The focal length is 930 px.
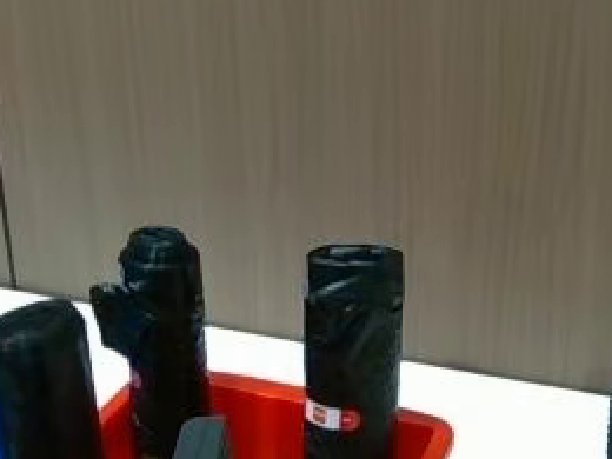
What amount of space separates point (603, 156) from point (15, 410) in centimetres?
35.9

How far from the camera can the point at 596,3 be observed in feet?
1.699

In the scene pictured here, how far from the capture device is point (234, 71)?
0.628m

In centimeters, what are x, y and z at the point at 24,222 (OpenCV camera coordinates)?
(-21.7, -0.7, 75.0)

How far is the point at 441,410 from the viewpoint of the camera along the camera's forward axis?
0.609 metres

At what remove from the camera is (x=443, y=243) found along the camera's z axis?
24.30 inches

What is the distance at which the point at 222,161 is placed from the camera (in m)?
0.659

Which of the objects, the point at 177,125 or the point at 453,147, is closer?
the point at 453,147

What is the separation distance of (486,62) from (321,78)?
0.111 metres

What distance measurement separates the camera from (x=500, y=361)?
63.6 cm

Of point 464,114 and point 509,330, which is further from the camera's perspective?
point 509,330

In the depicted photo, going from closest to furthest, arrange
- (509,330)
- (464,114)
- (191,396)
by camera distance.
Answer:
(191,396)
(464,114)
(509,330)

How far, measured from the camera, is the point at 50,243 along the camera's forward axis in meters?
0.748

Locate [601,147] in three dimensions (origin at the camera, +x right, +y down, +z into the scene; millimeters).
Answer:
(180, -50, 550)

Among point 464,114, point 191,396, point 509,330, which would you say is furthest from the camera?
point 509,330

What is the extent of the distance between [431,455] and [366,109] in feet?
0.792

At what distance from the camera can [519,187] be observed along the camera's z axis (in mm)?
581

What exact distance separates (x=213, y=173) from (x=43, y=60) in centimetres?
15.1

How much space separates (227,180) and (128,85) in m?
0.097

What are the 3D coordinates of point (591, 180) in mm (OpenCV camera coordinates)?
(177, -31, 560)

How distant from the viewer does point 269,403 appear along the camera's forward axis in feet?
1.641

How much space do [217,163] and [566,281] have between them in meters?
0.253
